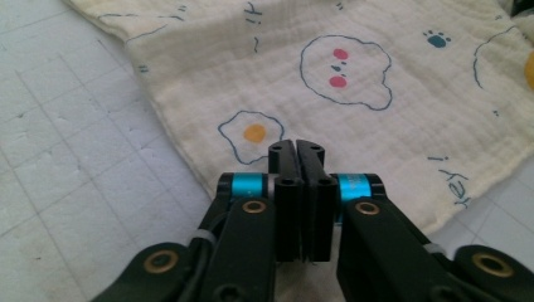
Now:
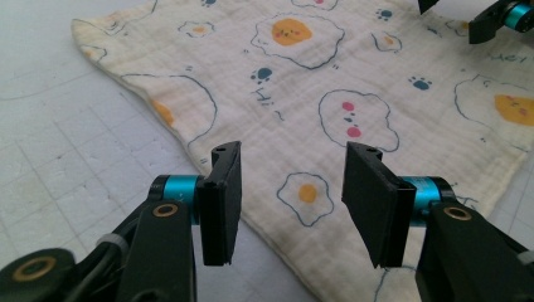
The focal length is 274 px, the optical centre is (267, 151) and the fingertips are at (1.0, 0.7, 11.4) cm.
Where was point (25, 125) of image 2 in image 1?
out of view
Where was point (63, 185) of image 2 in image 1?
[24, 150]
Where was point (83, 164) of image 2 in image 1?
[50, 125]
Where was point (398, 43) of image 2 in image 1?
out of view
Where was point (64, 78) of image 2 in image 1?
[30, 18]
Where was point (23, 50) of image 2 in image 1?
out of view
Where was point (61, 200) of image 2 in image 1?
[20, 169]
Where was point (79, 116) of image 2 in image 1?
[48, 66]
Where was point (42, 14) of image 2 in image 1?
out of view
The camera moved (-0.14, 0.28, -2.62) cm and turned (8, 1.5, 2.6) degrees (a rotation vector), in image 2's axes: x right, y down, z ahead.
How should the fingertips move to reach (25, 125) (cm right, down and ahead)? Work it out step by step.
Match in image 1: out of view, so can't triangulate
Depth ≈ 15.2 cm
Right of the camera = (x - centre x) · depth / focal length = (25 - 267) · 15.2 / 274 = -13.4 cm
Down from the camera = (y - centre y) · depth / focal length = (125 - 151) · 15.2 / 274 = -1.4 cm
From the fingertips = (right, down, depth) - fingertips = (-13.4, -1.4, 15.2) - (1.0, 0.7, 11.4) = (-14.4, -2.1, 3.8) cm
Between the fingers? no
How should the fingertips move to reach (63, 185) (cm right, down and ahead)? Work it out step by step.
Match in image 1: (24, 150)
Lens distortion: small
With the camera's turn undone = (24, 150) rotated by (-8, -1.5, -2.6) degrees = (9, 201)
Parallax in x = 9 - 63 = -54 px
Pixels from centre = 9 - 267 = -258 px
Depth = (focal length · move right - pixels from centre · move ahead) / parallax = (274 · (-0.14) - (-258) · (-2.62)) / (-54) = (-38.36 - 675.96) / (-54) = -714.32 / (-54) = 13.2 cm
Right of the camera = (x - centre x) · depth / focal length = (63 - 267) · 13.2 / 274 = -9.8 cm
Down from the camera = (y - centre y) · depth / focal length = (185 - 151) · 13.2 / 274 = 1.6 cm
From the fingertips = (right, down, depth) - fingertips = (-9.8, 1.6, 13.2) - (1.0, 0.7, 11.4) = (-10.8, 0.9, 1.8) cm
Between the fingers? no
